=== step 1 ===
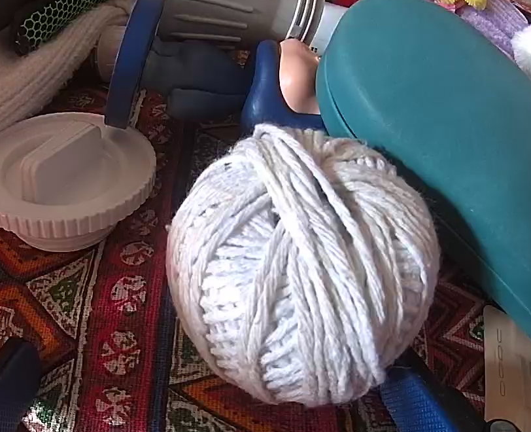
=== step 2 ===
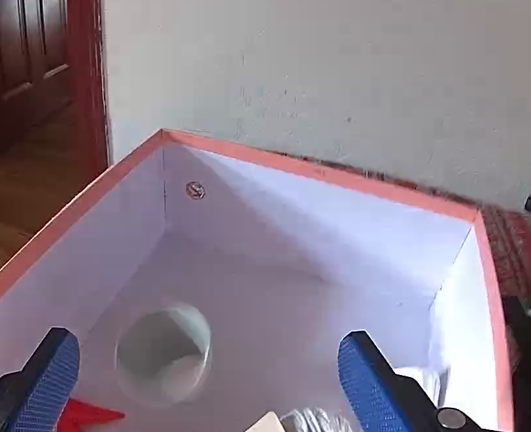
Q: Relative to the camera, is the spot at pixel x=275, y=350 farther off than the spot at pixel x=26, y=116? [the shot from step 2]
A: No
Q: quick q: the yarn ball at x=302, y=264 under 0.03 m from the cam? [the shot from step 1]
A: No
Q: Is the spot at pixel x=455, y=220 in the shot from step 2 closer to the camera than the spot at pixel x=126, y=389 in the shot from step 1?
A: No
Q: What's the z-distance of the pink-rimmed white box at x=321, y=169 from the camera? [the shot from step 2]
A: 0.374 m
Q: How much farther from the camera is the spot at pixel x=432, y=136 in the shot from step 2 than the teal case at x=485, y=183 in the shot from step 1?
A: 0.589 m
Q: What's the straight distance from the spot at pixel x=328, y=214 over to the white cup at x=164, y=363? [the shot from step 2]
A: 0.203 m
